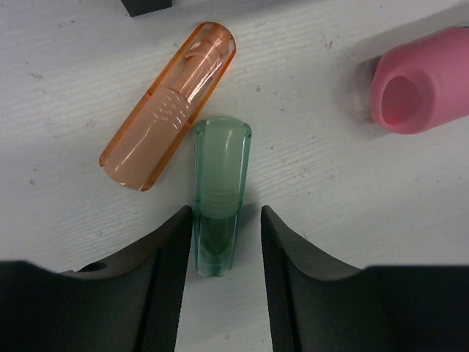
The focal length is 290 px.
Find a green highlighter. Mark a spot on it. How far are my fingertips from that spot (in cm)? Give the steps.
Where the fingertips would meet: pixel (223, 225), depth ≈ 14.8 cm
Green highlighter: pixel (220, 177), depth ≈ 13.7 cm
Forward = object depth - fingertip depth = 13.7 - 14.8 = -1.1 cm
Right of the fingertips ≈ 0.0 cm
Down from the fingertips ≈ -2.5 cm
Straight-line distance = √(forward² + right² + down²) = √((-1.1)² + 0.0² + (-2.5)²) = 2.7 cm
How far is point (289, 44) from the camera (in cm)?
14.2
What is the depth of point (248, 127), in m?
0.146
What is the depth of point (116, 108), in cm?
13.5
